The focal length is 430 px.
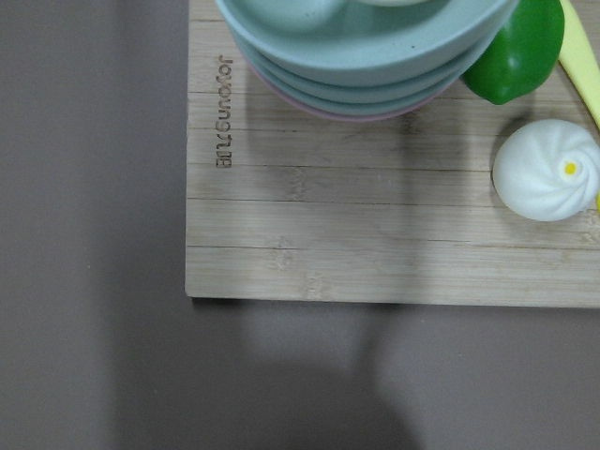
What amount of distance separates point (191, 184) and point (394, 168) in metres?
0.131

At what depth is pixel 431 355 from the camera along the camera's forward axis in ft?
0.975

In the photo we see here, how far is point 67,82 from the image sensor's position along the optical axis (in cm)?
29.4

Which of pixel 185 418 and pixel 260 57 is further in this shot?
pixel 185 418

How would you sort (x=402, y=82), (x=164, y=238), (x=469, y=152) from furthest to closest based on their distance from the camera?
(x=164, y=238) > (x=469, y=152) > (x=402, y=82)

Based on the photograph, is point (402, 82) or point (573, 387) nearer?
point (402, 82)

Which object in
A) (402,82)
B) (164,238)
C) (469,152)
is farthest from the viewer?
(164,238)

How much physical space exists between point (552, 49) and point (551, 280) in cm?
14.2

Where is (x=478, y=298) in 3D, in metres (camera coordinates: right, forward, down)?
(0.115, 0.281, 0.049)

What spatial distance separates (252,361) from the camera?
0.299 metres

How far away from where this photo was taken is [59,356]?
0.301m

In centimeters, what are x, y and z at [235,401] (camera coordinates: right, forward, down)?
(-4.5, 30.1, 12.4)

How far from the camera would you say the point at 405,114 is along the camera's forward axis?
27.6 centimetres

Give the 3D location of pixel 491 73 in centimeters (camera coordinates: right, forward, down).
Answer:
(10.4, 23.7, -8.2)

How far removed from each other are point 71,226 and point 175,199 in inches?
2.93

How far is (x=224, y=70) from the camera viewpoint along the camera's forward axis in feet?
0.907

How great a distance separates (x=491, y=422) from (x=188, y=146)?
0.277 metres

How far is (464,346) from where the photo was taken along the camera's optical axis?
29.7cm

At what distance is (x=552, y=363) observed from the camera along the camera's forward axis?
296 mm

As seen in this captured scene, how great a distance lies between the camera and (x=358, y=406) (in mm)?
299

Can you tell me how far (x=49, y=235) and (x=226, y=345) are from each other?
143 millimetres

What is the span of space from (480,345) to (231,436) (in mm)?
183
